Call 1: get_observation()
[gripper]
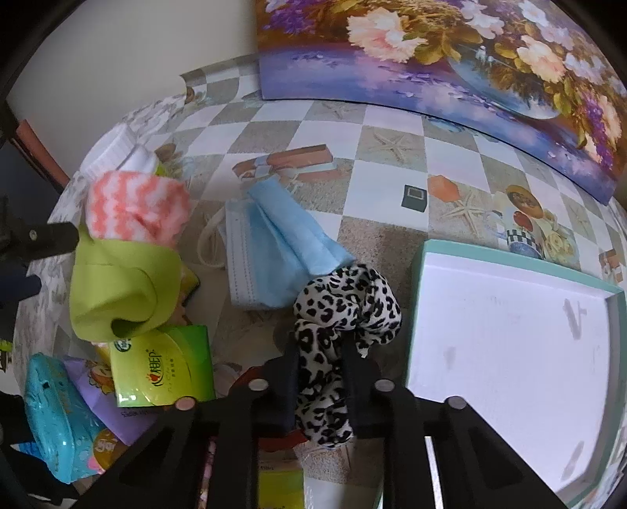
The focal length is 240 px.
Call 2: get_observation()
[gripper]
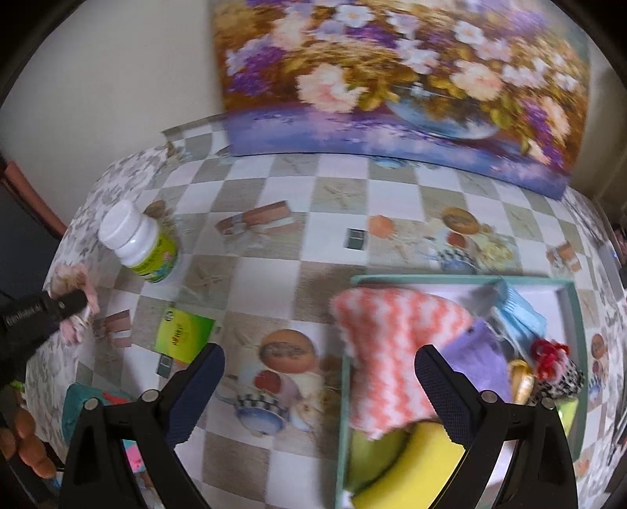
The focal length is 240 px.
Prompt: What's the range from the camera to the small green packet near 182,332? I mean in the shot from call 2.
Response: Somewhere near 19.5 centimeters.

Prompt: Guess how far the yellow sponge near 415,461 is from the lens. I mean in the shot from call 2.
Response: I'd estimate 12.0 centimeters.

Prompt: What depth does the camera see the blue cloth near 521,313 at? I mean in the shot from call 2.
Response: It's roughly 16.3 centimeters from the lens.

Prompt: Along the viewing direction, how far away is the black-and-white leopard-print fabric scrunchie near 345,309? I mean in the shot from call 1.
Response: Depth: 11.4 centimeters.

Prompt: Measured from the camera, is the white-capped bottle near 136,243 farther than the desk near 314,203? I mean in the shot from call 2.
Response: nope

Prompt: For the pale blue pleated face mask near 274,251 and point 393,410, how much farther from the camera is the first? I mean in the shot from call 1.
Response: My estimate is 8.2 centimeters.

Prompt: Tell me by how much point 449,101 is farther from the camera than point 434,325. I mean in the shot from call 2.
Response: Roughly 7.4 centimeters.

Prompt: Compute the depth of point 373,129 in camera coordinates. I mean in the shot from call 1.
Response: I'd say 21.3 centimeters.

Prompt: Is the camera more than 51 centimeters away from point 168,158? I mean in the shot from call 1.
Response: nope

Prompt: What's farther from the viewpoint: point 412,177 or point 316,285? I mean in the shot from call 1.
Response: Point 412,177, I'd say.

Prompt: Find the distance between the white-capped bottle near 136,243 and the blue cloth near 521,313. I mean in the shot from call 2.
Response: About 37.1 centimeters apart.

